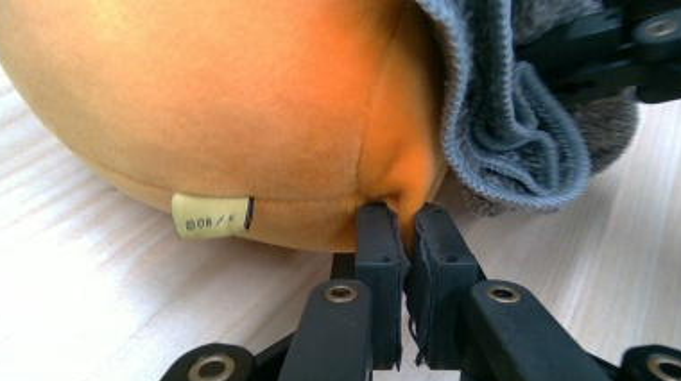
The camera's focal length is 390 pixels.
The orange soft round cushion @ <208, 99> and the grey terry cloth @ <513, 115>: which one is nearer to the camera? the orange soft round cushion
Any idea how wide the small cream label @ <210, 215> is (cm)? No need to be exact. 1 cm
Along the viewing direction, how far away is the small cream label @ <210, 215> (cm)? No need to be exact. 10 cm
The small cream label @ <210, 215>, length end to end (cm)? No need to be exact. 2 cm
